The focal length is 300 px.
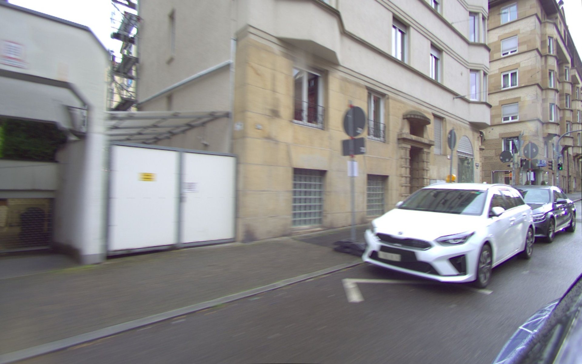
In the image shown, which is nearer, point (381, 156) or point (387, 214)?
point (387, 214)

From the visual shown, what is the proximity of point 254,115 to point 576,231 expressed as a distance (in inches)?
405

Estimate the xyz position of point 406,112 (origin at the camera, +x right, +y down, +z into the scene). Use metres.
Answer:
(4.65, -2.45, 11.68)

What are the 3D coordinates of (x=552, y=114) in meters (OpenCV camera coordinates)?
(25.80, -5.98, 29.22)

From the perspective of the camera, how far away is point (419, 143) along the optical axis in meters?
12.3

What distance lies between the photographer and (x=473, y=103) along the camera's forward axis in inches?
650

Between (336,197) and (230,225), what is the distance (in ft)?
11.5

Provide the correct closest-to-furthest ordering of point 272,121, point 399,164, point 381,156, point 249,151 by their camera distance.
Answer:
point 249,151 < point 272,121 < point 381,156 < point 399,164

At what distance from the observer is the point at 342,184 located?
936 cm

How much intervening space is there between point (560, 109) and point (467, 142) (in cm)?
2949

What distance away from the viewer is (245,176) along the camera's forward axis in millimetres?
7049

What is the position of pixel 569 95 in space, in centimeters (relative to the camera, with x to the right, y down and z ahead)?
(3377, -956, 3600)

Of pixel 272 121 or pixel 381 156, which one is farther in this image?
pixel 381 156

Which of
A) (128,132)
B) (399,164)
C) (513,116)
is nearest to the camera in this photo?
(128,132)

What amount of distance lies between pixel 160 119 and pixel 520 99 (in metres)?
34.2

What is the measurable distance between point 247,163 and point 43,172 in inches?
365

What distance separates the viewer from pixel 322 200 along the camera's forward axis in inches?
356

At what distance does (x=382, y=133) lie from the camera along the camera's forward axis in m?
11.3

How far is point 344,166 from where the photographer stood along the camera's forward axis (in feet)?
30.7

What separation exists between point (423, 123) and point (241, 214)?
9.29 m

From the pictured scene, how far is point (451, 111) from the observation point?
1480cm

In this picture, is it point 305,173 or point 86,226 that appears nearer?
point 86,226

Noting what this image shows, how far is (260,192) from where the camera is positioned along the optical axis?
7294 mm
